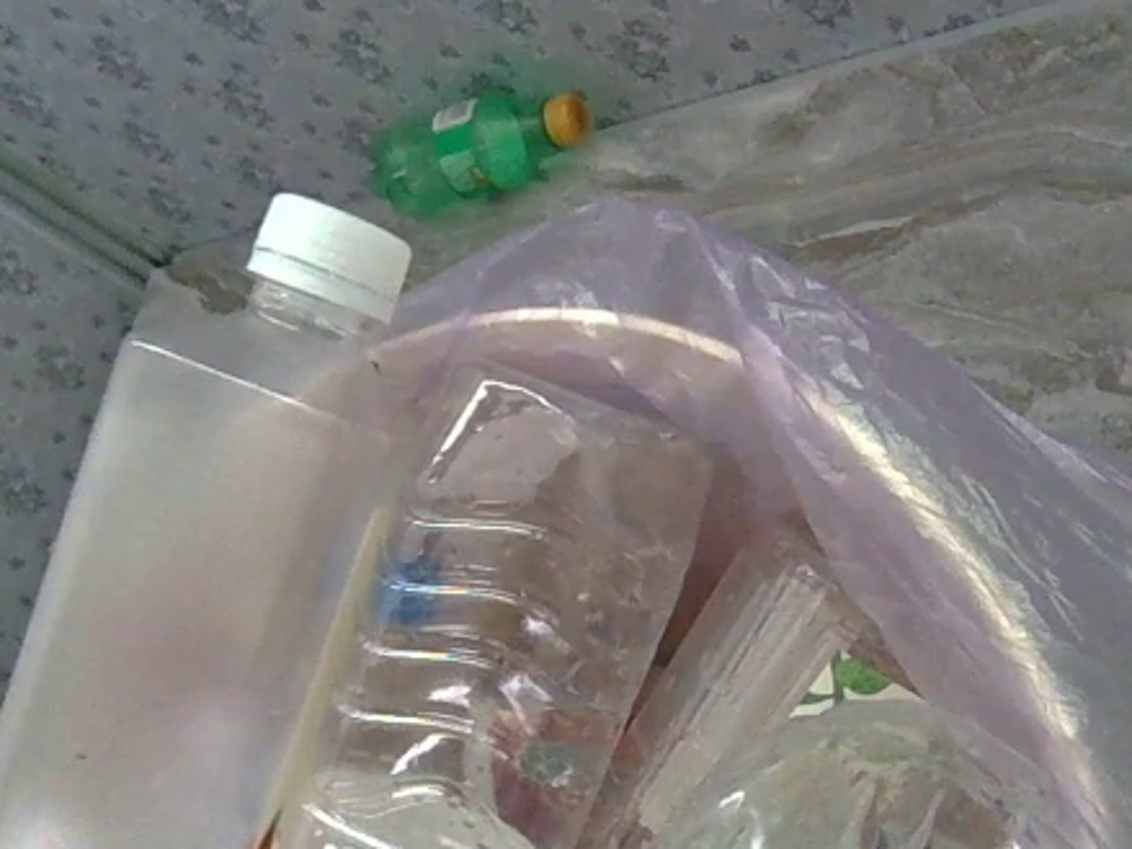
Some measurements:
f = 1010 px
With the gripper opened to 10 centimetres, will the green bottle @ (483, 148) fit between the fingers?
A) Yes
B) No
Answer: A
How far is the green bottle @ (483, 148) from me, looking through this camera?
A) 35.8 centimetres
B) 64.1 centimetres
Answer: B
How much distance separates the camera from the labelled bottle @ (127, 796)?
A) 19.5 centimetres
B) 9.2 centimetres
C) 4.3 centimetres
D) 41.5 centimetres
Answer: A
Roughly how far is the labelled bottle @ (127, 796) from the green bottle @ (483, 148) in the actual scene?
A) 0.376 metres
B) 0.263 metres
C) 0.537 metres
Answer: C
